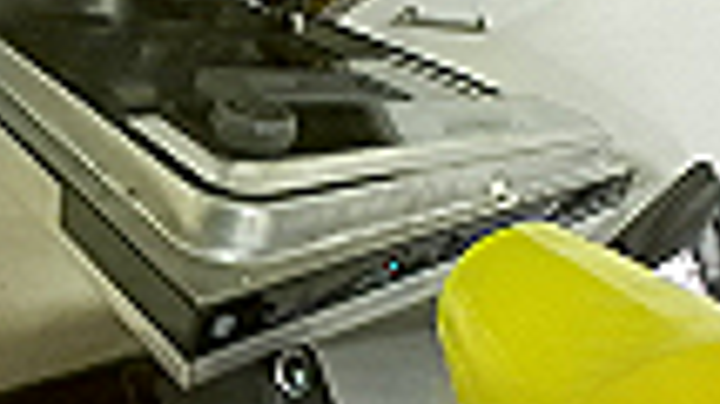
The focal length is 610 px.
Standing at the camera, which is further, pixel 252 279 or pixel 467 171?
pixel 467 171

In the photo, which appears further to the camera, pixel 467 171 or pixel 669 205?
pixel 669 205

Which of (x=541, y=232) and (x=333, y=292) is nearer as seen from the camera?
(x=541, y=232)

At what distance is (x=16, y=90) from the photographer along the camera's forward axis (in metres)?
0.466

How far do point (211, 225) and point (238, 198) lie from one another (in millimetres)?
21

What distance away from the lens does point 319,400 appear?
0.811 metres

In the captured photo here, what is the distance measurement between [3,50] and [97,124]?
15.9 cm

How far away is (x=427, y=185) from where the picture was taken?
0.452 meters

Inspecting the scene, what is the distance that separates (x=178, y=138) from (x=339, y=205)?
0.351 feet

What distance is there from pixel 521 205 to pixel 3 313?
2.340ft

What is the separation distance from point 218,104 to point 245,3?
28.51 inches

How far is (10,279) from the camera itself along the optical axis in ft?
2.821

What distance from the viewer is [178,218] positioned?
0.344 metres

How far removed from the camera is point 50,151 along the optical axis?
0.409 metres

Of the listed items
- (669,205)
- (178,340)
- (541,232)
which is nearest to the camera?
(541,232)

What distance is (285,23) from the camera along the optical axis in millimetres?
1020

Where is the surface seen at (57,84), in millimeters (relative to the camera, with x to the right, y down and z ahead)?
(-209, -82, 427)

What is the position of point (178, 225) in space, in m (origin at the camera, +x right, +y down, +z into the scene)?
(-0.101, 0.013, 0.345)

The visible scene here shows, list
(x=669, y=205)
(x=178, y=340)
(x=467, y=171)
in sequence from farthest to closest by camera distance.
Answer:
(x=669, y=205) → (x=467, y=171) → (x=178, y=340)

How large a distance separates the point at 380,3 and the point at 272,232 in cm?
75.8

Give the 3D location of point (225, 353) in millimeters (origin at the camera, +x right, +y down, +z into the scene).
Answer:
(-73, 83, 337)

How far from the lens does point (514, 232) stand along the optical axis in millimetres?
191

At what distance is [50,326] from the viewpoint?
89.0 cm
